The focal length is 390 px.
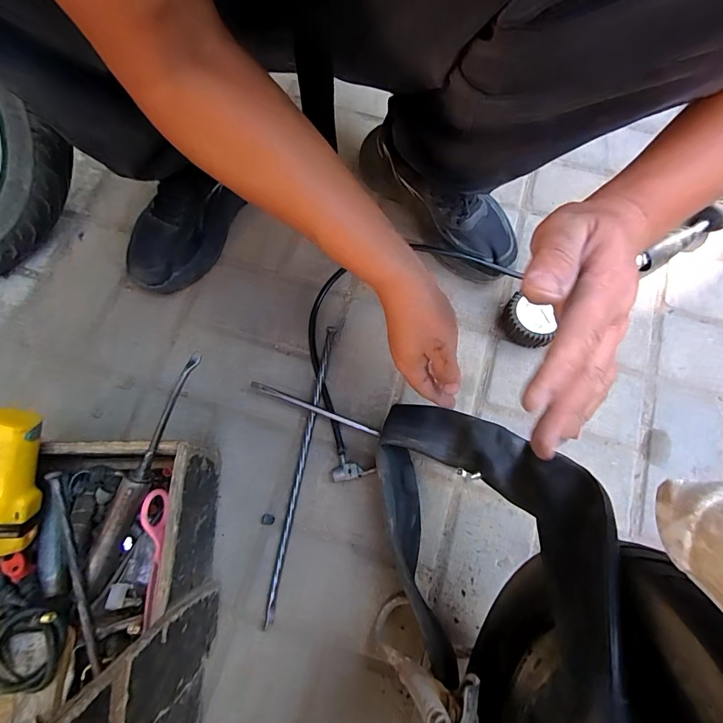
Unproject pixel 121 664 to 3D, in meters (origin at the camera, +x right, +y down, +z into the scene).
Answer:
(-0.159, 0.201, 0.256)

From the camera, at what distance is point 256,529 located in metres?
0.439

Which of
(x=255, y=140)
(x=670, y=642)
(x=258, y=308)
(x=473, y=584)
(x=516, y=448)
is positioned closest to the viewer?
(x=670, y=642)

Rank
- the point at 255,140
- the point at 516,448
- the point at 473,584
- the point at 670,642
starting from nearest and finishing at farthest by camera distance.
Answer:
the point at 670,642, the point at 255,140, the point at 516,448, the point at 473,584

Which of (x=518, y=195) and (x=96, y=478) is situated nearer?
(x=96, y=478)

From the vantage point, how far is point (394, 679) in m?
0.399

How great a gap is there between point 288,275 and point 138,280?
0.618ft

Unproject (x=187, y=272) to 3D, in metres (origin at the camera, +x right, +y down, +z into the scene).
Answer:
(-0.230, -0.117, 0.512)

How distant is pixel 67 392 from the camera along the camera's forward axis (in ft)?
1.567

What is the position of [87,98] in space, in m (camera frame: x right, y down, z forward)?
(-0.219, -0.211, 0.310)

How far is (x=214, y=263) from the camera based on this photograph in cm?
53.2

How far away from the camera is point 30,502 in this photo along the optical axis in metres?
0.354

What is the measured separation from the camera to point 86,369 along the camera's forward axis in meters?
0.491

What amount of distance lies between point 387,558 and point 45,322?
52.2 centimetres

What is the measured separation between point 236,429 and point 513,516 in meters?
0.343

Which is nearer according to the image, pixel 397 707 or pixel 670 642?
pixel 670 642

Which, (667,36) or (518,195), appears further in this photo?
(518,195)

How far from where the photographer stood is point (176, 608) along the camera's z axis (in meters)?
0.334

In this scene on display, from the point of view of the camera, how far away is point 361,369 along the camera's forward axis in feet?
1.636

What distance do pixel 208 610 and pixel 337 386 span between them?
0.270 m

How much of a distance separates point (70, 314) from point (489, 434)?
54.6cm

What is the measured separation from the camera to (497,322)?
511mm

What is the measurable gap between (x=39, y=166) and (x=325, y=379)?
413 mm
